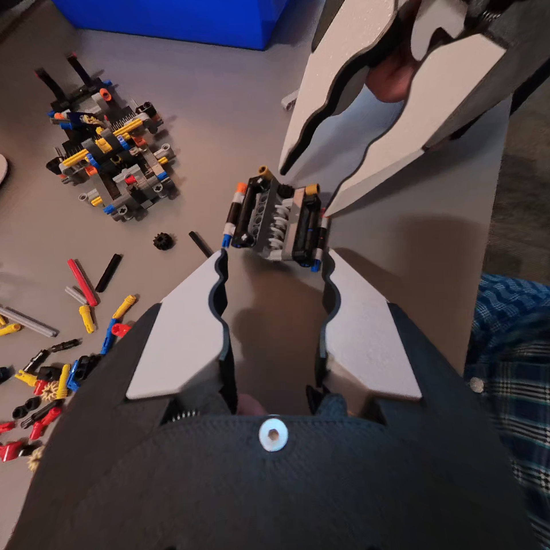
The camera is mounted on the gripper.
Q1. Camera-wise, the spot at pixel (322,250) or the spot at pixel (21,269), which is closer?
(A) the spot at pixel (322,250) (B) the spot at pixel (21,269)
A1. (A)

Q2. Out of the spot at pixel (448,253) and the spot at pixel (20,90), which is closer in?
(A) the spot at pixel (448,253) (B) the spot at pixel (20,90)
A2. (A)

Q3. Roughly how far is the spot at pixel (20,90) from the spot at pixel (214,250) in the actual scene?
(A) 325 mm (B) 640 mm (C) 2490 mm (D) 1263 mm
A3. (A)

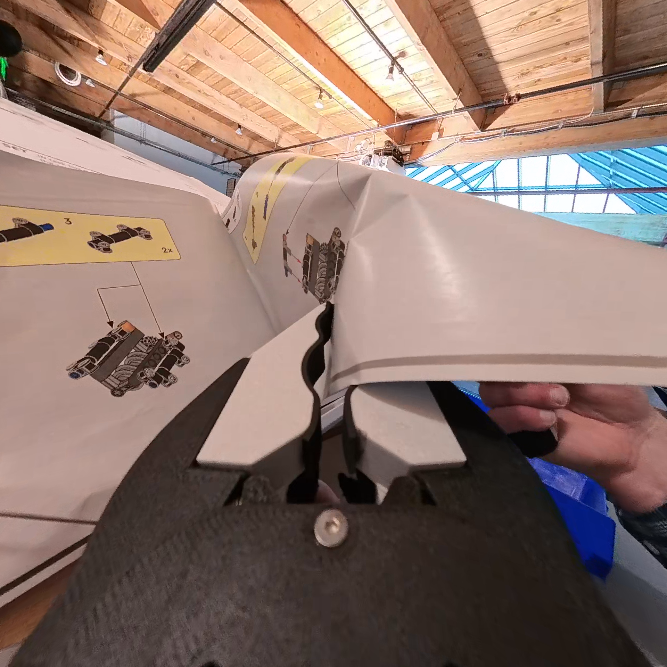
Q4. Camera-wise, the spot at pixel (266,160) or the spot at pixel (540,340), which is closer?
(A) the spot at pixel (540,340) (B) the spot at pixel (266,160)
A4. (A)

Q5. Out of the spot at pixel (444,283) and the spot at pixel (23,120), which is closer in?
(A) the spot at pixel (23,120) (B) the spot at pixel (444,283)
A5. (B)

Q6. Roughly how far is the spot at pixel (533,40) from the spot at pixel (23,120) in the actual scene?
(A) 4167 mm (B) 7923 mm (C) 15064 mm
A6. (A)

